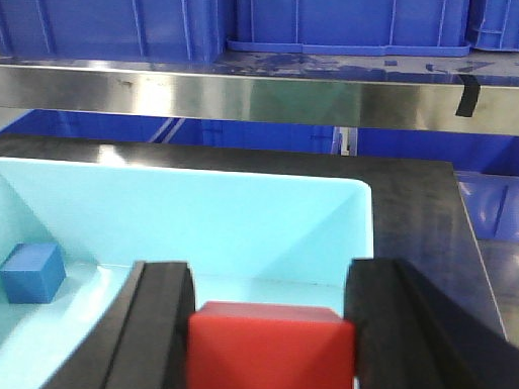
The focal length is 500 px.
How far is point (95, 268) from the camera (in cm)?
44.6
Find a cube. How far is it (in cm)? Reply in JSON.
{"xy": [259, 358], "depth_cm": 9.7}
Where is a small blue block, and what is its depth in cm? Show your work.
Location: (31, 272)
Edge pixels: (0, 273), (65, 273)
Size in the image = 65 - 0 = 65 px
Physical size ≈ 5.1 cm
Depth = focal length · physical size / size in the image = 500 · 5.1 / 65 = 39.2 cm
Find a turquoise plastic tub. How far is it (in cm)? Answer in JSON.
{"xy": [261, 238], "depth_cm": 41.4}
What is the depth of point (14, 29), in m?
0.691
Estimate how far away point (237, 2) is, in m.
0.735
